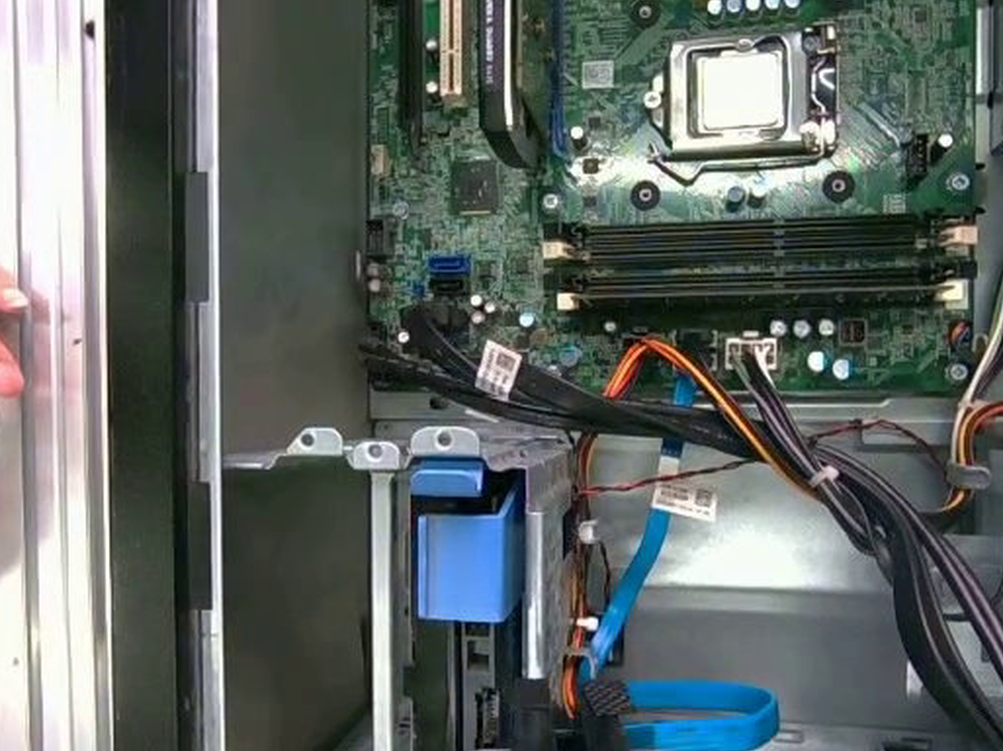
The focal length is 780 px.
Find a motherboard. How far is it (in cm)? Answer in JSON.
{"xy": [697, 141], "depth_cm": 31.0}
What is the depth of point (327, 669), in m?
0.300
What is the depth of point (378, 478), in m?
0.197
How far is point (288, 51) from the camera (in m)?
0.259
